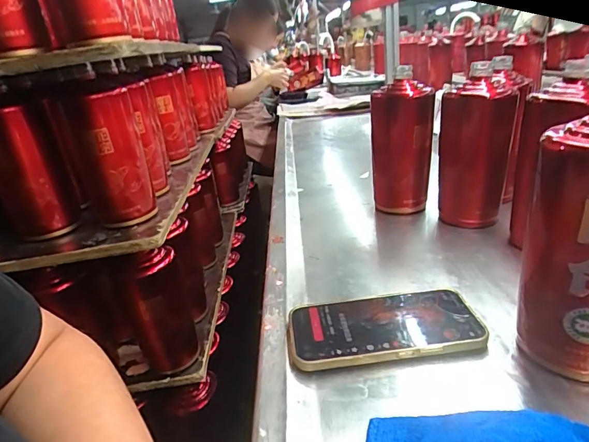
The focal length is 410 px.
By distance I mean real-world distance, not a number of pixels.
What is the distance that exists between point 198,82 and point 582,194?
2.653ft

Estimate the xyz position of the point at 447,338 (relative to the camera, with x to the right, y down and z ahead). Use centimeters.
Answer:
(12.1, 9.3, 32.5)

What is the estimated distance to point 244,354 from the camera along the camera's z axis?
0.843 metres

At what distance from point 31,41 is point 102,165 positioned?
140 mm

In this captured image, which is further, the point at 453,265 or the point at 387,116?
the point at 387,116

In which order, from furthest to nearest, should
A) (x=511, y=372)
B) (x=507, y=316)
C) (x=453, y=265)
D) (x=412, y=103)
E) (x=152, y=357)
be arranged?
(x=152, y=357) > (x=412, y=103) > (x=453, y=265) > (x=507, y=316) > (x=511, y=372)

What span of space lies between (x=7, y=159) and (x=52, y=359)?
0.304m

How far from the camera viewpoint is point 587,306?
259 millimetres

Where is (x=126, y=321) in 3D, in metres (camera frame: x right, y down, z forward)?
(-0.231, 0.137, 0.562)

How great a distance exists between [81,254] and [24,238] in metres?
0.101

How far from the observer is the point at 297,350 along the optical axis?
329 millimetres

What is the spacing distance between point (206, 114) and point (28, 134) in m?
0.527

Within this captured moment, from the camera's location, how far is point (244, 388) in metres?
0.777

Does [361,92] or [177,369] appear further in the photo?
[361,92]

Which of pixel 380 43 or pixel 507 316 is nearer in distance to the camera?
pixel 507 316

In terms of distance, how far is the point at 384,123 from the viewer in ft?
1.940

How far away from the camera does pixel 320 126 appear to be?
1.164 metres

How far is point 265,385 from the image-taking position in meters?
0.308

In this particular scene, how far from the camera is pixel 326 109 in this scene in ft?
4.308

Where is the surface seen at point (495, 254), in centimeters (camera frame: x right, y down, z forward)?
(22.2, 3.7, 45.2)

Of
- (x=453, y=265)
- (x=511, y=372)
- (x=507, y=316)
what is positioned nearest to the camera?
(x=511, y=372)

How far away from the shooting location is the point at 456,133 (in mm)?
584

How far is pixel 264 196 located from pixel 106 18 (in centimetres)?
137.5
